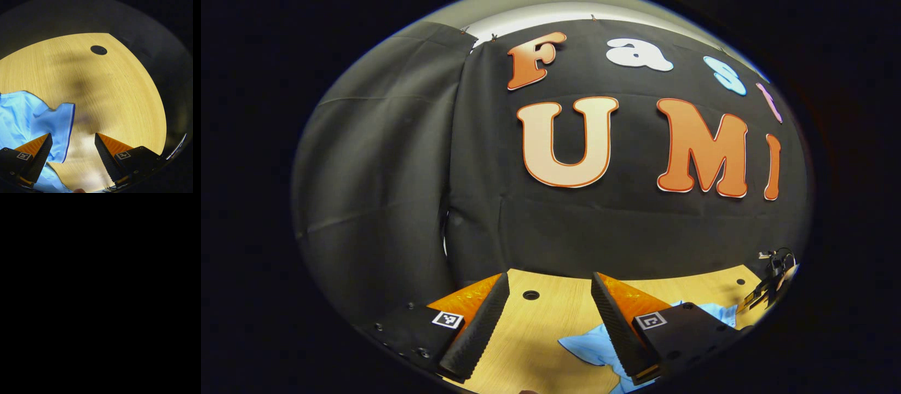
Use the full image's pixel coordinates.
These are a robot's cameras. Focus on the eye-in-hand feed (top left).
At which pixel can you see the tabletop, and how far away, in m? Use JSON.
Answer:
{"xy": [93, 75], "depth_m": 0.199}

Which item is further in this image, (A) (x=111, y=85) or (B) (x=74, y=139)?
(A) (x=111, y=85)

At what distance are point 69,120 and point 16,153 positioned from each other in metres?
0.117

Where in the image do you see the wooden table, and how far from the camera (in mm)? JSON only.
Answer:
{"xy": [114, 93], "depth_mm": 198}

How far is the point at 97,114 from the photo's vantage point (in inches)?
6.89

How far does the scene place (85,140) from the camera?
15.4 cm

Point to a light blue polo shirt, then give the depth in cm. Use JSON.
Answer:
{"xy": [12, 120], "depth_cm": 11.7}

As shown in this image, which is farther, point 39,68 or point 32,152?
point 39,68

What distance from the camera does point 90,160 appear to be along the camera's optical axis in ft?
0.468

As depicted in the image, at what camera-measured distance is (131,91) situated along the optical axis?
0.212 metres

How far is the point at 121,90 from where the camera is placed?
0.205m

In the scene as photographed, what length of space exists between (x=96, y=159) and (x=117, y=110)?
13.7 centimetres

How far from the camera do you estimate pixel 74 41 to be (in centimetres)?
22.6

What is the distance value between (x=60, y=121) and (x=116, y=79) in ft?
0.559

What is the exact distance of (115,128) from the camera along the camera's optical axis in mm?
177

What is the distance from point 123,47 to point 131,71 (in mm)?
132

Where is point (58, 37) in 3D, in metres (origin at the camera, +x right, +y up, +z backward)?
(-0.116, 0.247, -0.220)

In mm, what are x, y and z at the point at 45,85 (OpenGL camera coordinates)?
(-110, 29, -164)

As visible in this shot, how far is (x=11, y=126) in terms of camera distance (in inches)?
4.37

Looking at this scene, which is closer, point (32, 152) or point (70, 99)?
point (32, 152)
